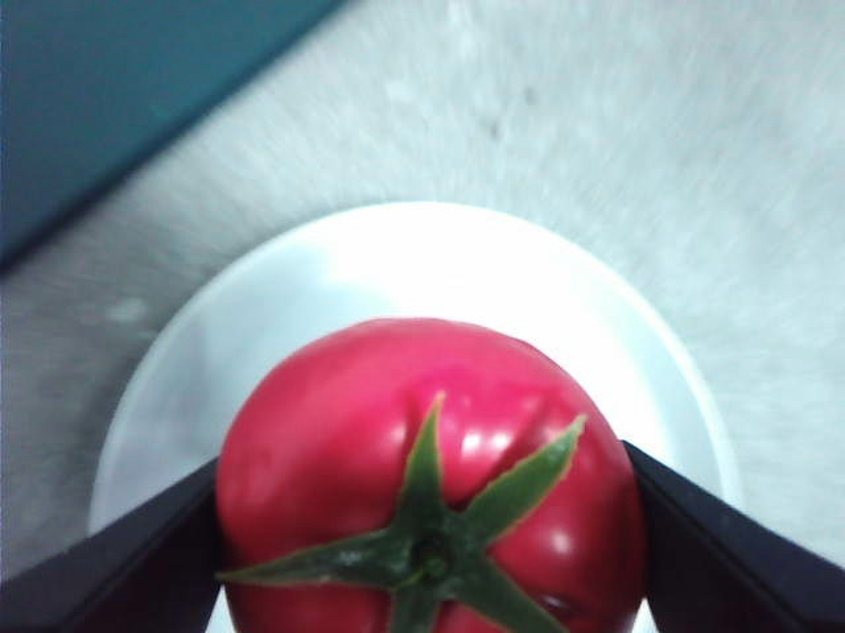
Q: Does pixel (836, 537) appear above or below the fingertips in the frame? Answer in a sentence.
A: In the frame, pixel (836, 537) is below the fingertips.
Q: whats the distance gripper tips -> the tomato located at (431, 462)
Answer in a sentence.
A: Distance from the claw tips to the tomato located at (431, 462) is estimated at 0.026 metres.
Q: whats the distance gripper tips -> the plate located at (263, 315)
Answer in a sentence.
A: Distance from the claw tips to the plate located at (263, 315) is estimated at 0.095 metres.
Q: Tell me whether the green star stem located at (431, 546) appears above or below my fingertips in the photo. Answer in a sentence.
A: The green star stem located at (431, 546) appears below the fingertips in the photo.
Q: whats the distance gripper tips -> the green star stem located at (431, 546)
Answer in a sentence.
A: Distance from the claw tips to the green star stem located at (431, 546) is estimated at 0.029 metres.
